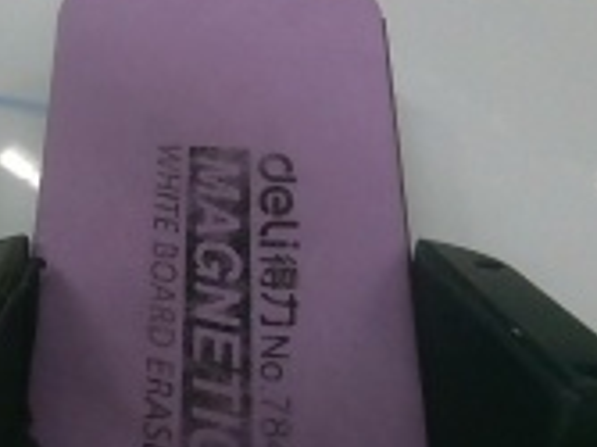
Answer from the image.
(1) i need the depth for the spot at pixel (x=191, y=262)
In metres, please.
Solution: Maybe 0.088 metres.
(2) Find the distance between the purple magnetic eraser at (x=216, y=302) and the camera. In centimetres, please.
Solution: It's 8.6 centimetres away.
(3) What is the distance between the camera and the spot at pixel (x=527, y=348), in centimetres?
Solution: The depth is 7.4 centimetres.
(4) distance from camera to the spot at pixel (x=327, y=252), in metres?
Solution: Estimated at 0.091 metres.
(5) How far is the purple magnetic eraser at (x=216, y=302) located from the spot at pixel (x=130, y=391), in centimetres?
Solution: Around 1.4 centimetres.
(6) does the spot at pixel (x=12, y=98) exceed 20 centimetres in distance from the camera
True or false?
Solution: False
